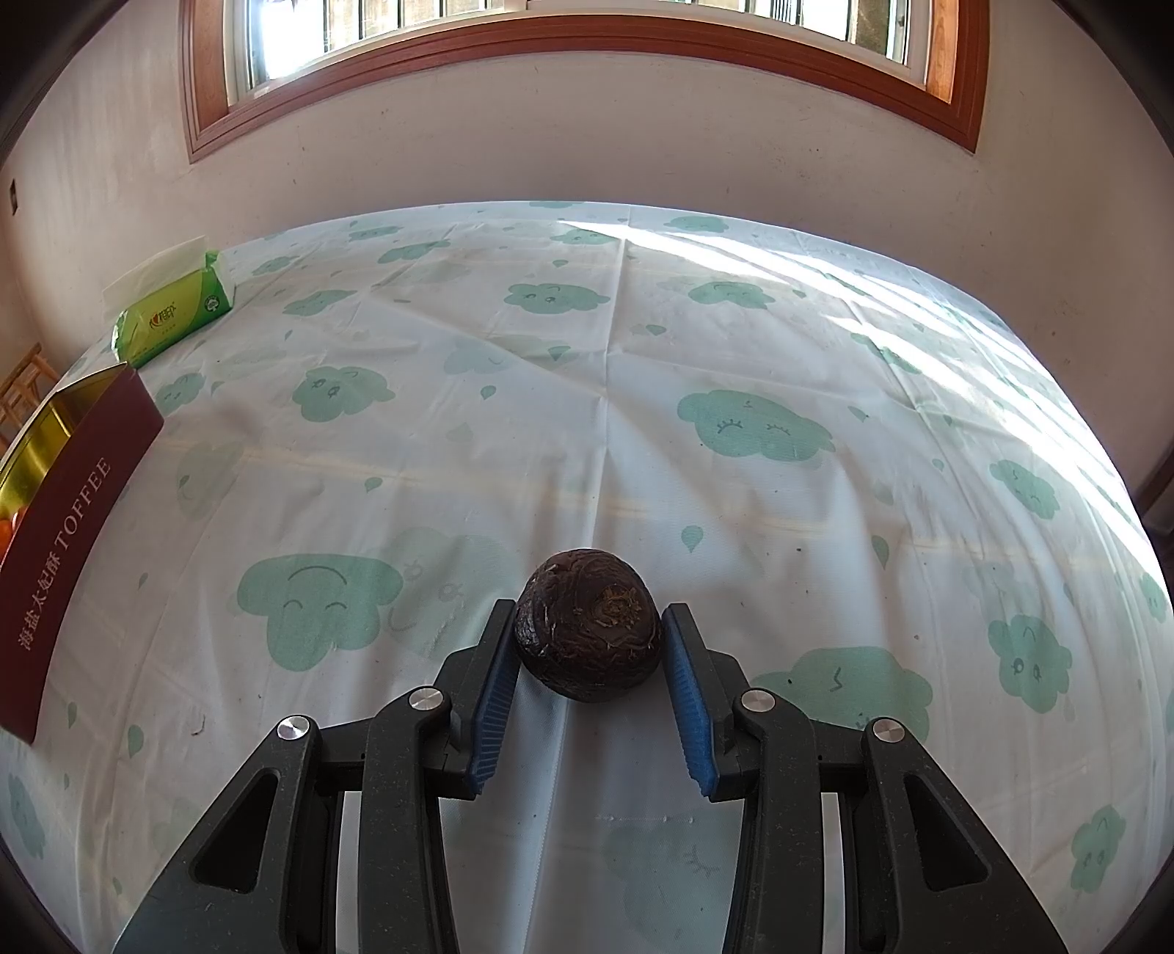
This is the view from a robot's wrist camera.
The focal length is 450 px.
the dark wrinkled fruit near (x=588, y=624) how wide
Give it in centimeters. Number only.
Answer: 3.6
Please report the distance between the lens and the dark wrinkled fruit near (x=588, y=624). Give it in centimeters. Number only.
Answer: 10.3
